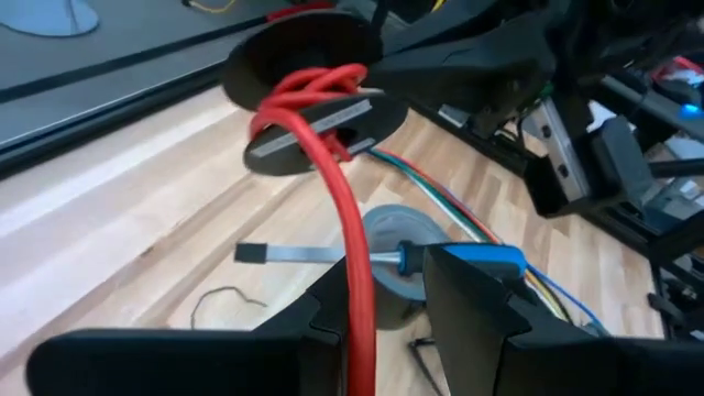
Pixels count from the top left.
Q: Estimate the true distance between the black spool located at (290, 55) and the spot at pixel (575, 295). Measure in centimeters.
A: 52.7 cm
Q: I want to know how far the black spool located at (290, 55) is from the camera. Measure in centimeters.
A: 13.7 cm
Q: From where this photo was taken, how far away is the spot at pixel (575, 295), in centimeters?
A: 49.7 cm
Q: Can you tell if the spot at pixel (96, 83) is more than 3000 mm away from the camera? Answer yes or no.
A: No
